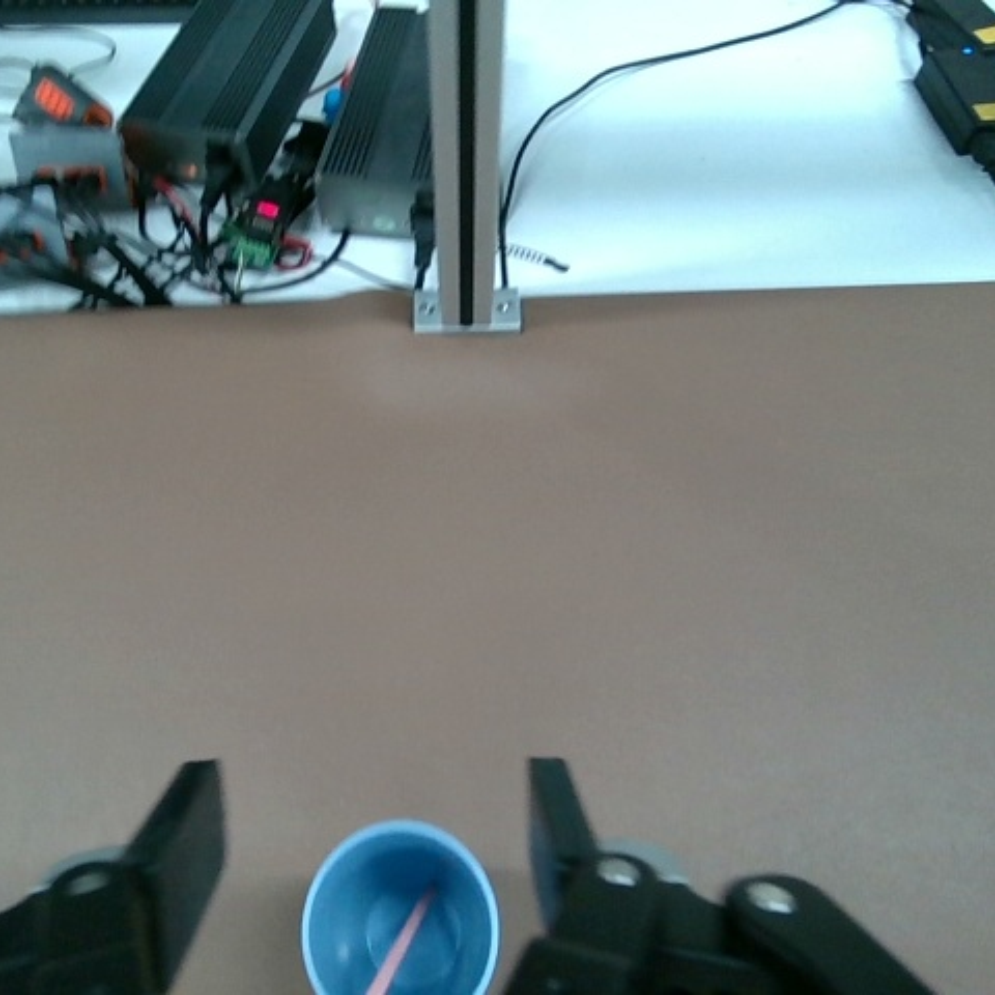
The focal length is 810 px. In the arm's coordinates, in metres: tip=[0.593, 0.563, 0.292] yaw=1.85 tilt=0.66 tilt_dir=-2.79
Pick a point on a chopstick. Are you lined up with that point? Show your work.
Chopstick: at (405, 944)
Where the gripper would land if it went straight down: (437, 894)
Error right in the image ≈ -0.015 m
Error up in the image ≈ -0.020 m
Image right, in the arm's axes = (cos(yaw), sin(yaw)) = (cos(1.85), sin(1.85)) = (-0.276, 0.961)
Image up, in the arm's axes = (-sin(yaw), cos(yaw)) = (-0.961, -0.276)
Move = error right · image right + error up · image up = -0.015 · (-0.276, 0.961) + (-0.020) · (-0.961, -0.276) = (0.023, -0.009) m
Goal = tip + move = (0.593, 0.563) + (0.023, -0.009) = (0.616, 0.554) m
Length of the move = √(0.023² + (-0.009)²) = 0.025 m
Lined up (within 0.02 m)? 0.025 ≥ 0.02, so no
